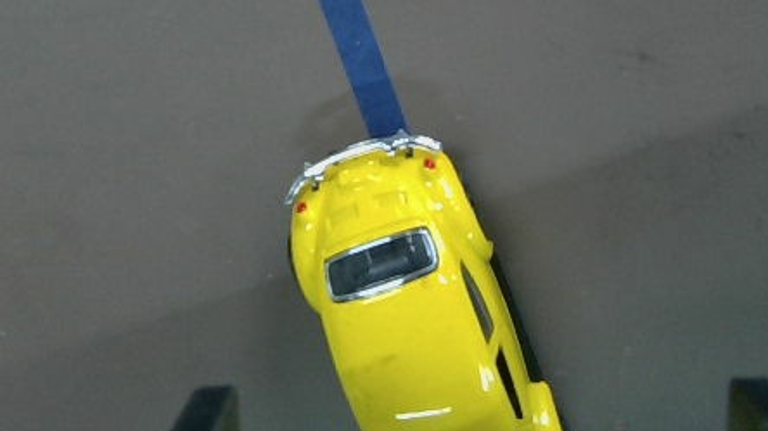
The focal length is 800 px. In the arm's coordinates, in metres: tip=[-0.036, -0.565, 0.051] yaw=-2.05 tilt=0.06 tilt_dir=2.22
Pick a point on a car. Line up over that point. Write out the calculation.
Car: pixel (424, 345)
Spot straight below the gripper: (473, 353)
Gap right in the picture ~ -0.011 m
Gap up in the picture ~ 0.002 m
Picture right, in the arm's axes = (cos(yaw), sin(yaw)) = (cos(-2.05), sin(-2.05)) = (-0.461, -0.887)
Picture up, in the arm's axes = (-sin(yaw), cos(yaw)) = (0.887, -0.461)
Move = gap right * picture right + gap up * picture up = -0.011 * (-0.461, -0.887) + 0.002 * (0.887, -0.461) = (0.007, 0.009) m
Target = tip + move = (-0.036, -0.565) + (0.007, 0.009) = (-0.029, -0.556) m
Length of the move = sqrt(0.007**2 + 0.009**2) = 0.011 m
Lined up before the move (within 0.02 m)? 0.011 < 0.02, so yes
